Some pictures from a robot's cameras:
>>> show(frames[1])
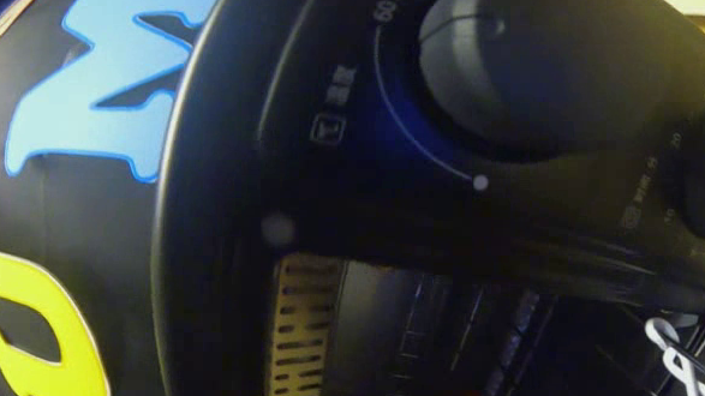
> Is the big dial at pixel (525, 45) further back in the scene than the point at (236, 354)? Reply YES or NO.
NO
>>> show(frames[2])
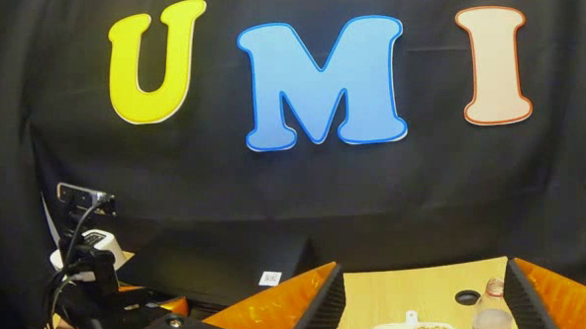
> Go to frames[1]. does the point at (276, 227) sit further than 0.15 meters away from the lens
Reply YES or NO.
NO
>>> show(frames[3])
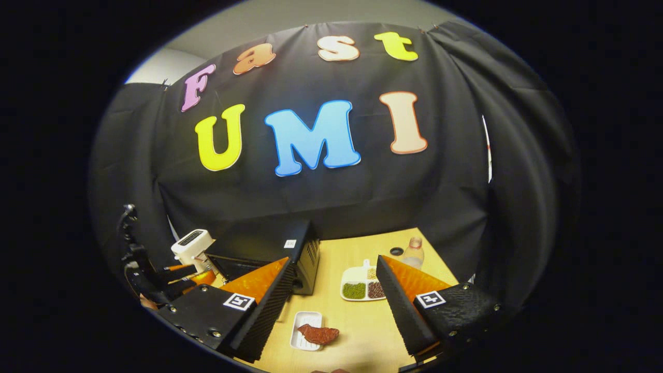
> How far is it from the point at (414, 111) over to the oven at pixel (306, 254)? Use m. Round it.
0.69 meters
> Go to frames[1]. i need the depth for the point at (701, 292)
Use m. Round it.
0.08 meters
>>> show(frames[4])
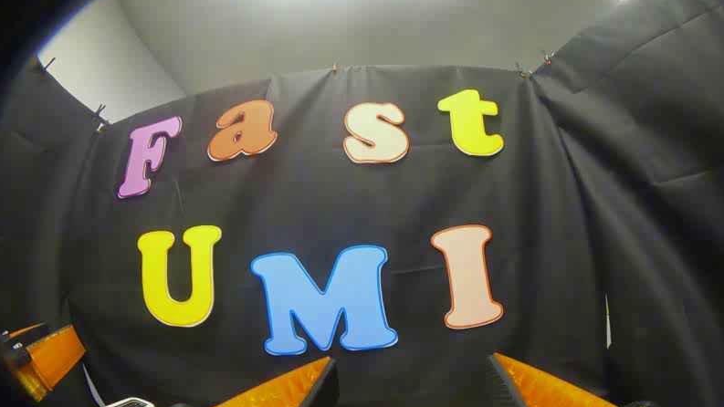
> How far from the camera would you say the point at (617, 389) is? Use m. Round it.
0.37 meters
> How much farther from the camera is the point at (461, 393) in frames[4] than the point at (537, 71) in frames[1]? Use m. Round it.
0.51 meters
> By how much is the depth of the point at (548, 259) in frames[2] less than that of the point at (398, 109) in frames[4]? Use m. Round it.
0.29 meters
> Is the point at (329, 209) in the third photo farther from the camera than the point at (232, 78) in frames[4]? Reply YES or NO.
NO
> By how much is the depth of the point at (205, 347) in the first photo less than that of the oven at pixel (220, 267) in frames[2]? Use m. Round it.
0.45 meters
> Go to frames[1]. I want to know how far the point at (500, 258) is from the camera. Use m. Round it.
0.07 meters
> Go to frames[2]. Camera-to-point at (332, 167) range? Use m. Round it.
0.64 meters
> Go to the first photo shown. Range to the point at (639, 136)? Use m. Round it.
0.06 meters
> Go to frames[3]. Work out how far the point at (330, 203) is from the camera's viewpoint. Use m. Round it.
0.64 meters
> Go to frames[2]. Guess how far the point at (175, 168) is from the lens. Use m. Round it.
0.72 meters
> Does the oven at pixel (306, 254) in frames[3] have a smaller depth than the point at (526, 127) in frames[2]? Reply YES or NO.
YES
